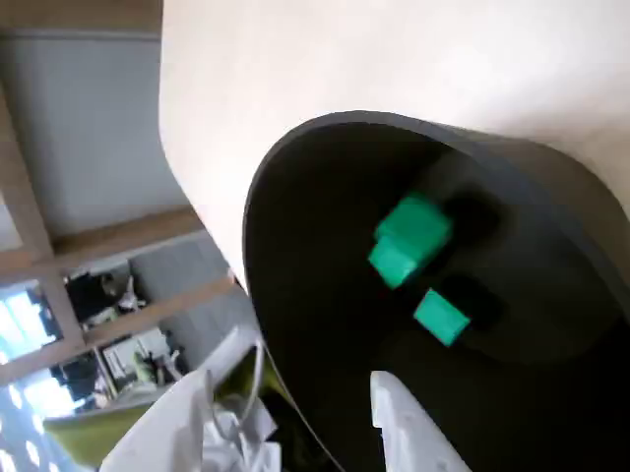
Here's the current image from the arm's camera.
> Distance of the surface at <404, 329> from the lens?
0.186 m.
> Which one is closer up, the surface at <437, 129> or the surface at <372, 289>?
The surface at <437, 129>.
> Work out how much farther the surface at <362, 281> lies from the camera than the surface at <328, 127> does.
0.103 m.
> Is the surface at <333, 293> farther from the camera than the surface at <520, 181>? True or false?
True.
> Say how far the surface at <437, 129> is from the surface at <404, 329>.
0.145 m.
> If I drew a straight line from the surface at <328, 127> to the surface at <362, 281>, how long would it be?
0.116 m.
